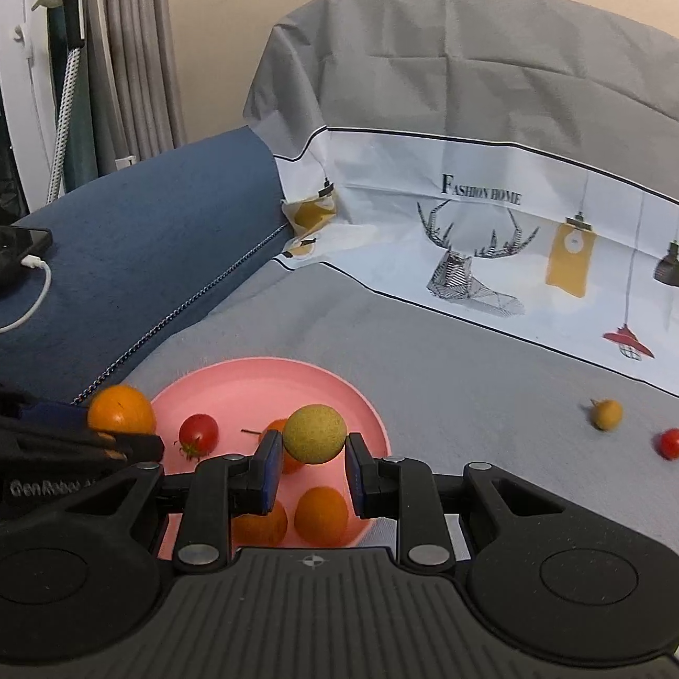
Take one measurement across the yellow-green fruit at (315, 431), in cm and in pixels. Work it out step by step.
Real size ≈ 2.3 cm
Endpoints: (315, 404), (315, 464)
Size in the image = 464 - 404 = 60 px
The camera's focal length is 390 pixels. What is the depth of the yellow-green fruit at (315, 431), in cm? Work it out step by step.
Distance from the camera = focal length × real size / size in the image = 390 × 2.3 / 60 = 14.9 cm
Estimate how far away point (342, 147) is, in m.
0.528
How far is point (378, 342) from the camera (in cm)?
39.9
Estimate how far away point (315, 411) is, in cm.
14.8
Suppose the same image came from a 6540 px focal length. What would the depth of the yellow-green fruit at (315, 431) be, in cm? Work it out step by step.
Distance from the camera = focal length × real size / size in the image = 6540 × 2.3 / 60 = 250.7 cm
